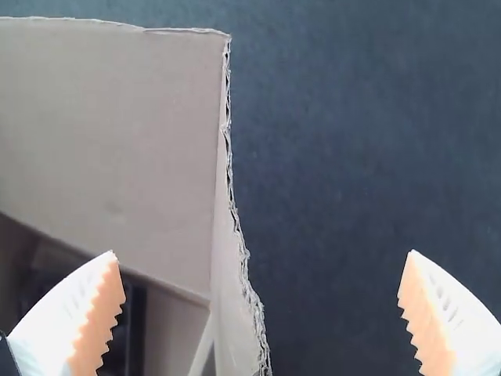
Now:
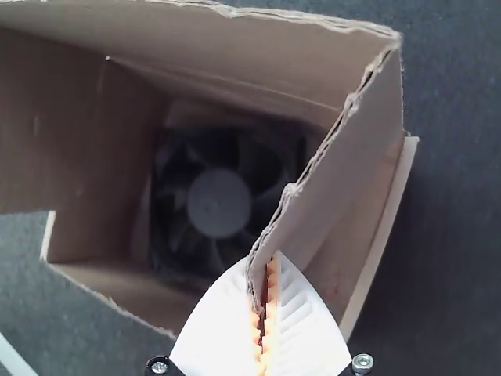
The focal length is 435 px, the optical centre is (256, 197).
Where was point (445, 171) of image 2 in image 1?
[290, 290]
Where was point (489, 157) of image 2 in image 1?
[337, 270]
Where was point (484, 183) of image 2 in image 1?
[332, 296]
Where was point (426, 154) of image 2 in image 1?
[270, 276]
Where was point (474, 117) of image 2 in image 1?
[319, 235]
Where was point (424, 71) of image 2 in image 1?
[268, 198]
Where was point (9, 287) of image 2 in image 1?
out of view
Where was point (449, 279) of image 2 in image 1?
out of view
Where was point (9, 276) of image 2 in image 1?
out of view
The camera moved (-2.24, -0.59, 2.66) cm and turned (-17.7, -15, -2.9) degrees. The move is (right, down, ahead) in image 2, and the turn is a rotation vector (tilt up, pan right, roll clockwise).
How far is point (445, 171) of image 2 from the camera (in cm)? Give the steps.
Same point in image 1: (290, 290)
Lens distortion: too large to triangulate
Depth ≈ 24.8 cm
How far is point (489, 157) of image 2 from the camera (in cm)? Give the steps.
Same point in image 1: (337, 270)
Lens distortion: too large to triangulate
Depth ≈ 23.9 cm
